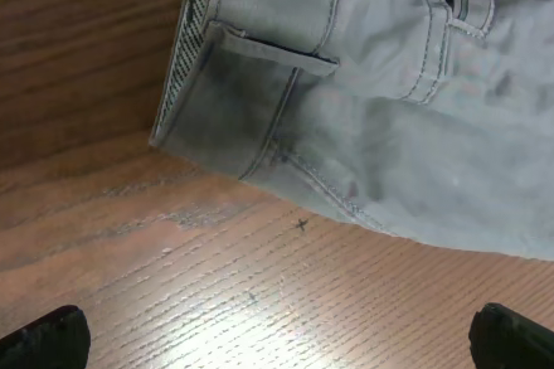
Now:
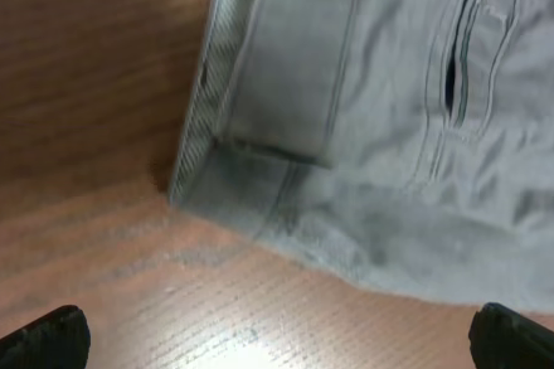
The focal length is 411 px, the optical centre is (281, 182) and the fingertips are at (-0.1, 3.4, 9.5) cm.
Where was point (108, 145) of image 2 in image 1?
[101, 98]
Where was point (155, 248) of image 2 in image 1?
[151, 208]
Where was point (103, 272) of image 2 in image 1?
[97, 230]
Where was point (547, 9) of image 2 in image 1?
out of view
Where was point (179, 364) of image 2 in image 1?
[175, 326]
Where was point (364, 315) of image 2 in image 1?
[365, 282]
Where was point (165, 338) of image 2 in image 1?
[161, 299]
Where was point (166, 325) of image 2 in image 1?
[162, 286]
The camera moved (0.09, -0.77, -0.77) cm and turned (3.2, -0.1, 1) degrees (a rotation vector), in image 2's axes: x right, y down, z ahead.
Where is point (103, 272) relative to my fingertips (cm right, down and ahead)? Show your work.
Same point in image 1: (97, 230)
Lens distortion: small
Without the rotation = (97, 230) rotated by (-3.2, 0.1, -1) degrees = (97, 257)
Parallax in y = 257 − 272 = -15 px
Pixels from centre = 257 − 182 = 75 px
Depth = (focal length × move down − pixels from centre × move ahead) ÷ parallax = (411 × (-0.77) − 75 × (-0.77)) ÷ (-15) = (-316.47 − (-57.75)) ÷ (-15) = -258.72 ÷ (-15) = 17.2 cm
Right of the camera = (x − centre x) × depth ÷ focal length = (103 − 281) × 17.2 ÷ 411 = -7.4 cm
Down from the camera = (y − centre y) × depth ÷ focal length = (272 − 182) × 17.2 ÷ 411 = 3.8 cm
From the fingertips = (right, down, depth) − fingertips = (-7.4, 3.8, 17.2) − (-0.1, 3.4, 9.5) = (-7.3, 0.4, 7.7) cm
Is that point where the fingertips would close? no
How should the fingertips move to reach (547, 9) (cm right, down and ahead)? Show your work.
Same point in image 1: out of view, so can't triangulate
Depth by eye ≈ 24.1 cm
Right of the camera ≈ 15.8 cm
Down from the camera ≈ -10.3 cm
From the fingertips = (right, down, depth) − fingertips = (15.8, -10.3, 24.1) − (-0.1, 3.4, 9.5) = (15.9, -13.7, 14.6) cm
Is that point where the fingertips would close? no
